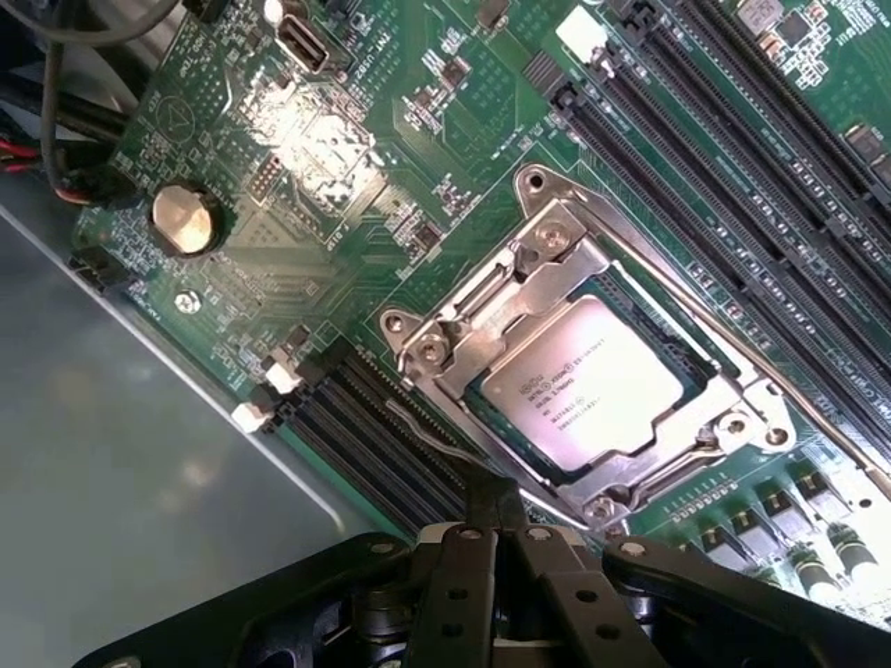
Prompt: Looking at this photo directly, which side of the picture is the metal cover at pixel column 582, row 388 on, right or left?
Response: Right.

Prompt: If the wrist turned the camera away from the metal cover at pixel column 582, row 388, would it be turning right or left?
Response: Left.

